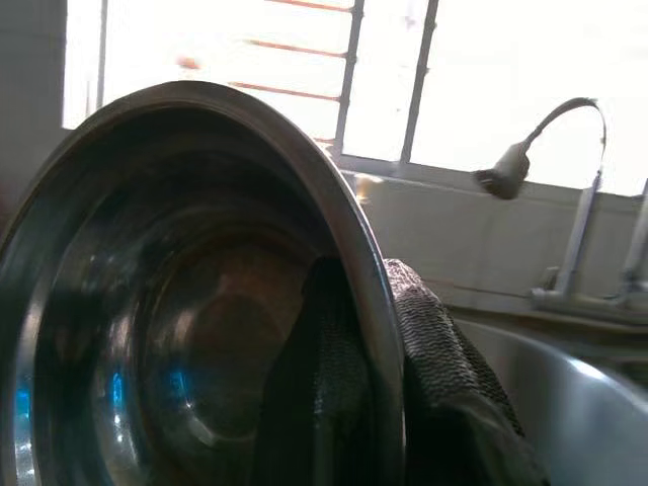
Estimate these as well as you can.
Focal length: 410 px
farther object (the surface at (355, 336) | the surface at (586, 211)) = the surface at (586, 211)
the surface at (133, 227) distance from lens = 14.0 cm
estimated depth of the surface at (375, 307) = 6.4 cm
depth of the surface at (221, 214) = 13.5 cm
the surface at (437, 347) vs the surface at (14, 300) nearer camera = the surface at (437, 347)
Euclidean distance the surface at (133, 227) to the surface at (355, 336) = 10.7 cm
